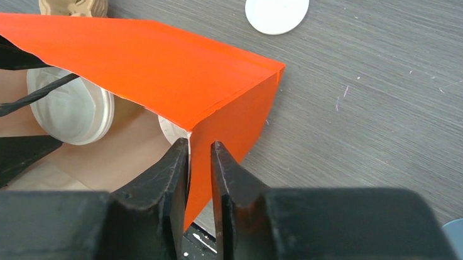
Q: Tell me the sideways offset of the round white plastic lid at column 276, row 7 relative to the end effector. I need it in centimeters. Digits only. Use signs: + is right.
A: +11
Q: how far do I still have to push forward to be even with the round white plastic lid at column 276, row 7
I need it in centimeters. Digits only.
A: 30
